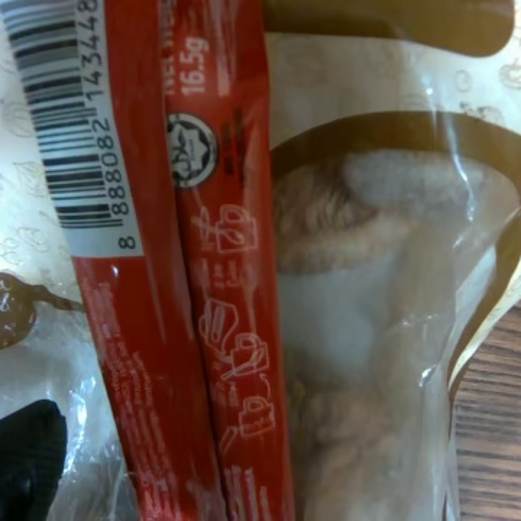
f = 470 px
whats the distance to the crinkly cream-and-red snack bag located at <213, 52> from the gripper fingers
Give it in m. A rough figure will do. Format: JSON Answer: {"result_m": 0.07}
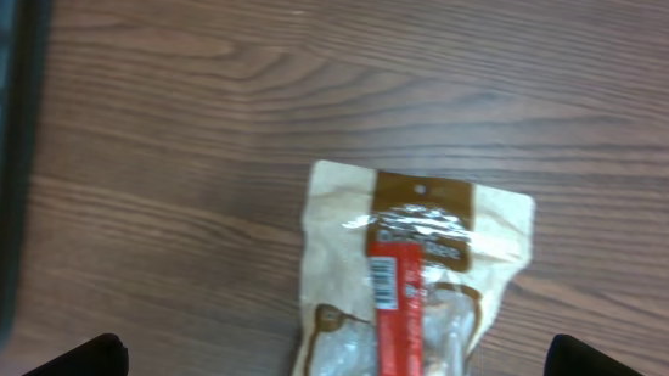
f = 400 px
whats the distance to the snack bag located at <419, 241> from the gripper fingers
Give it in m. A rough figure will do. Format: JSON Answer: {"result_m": 0.17}
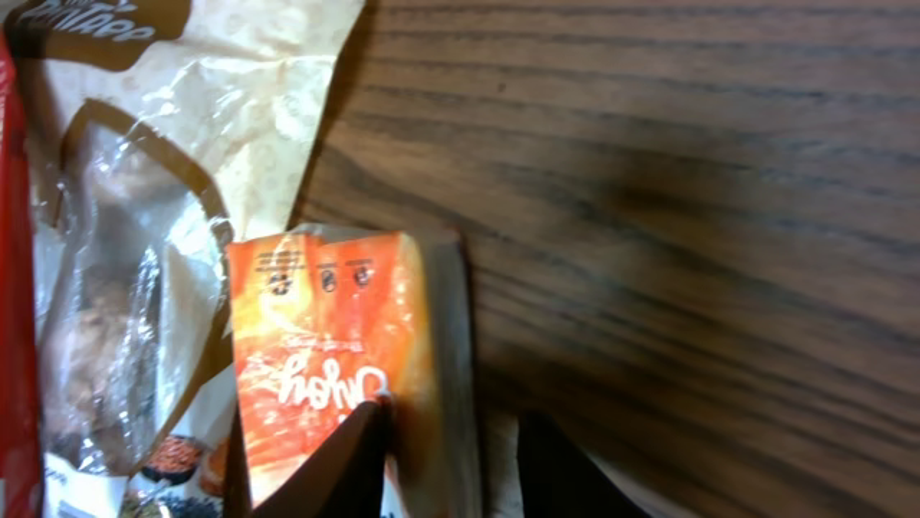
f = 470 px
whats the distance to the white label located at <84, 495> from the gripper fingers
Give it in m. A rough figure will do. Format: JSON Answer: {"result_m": 0.11}
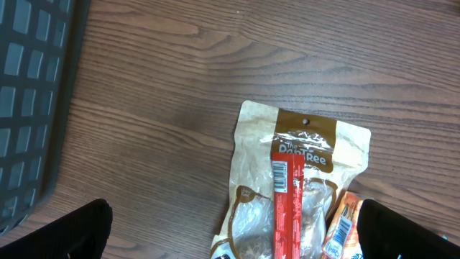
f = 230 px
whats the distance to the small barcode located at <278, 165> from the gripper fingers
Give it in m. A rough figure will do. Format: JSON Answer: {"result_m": 0.16}
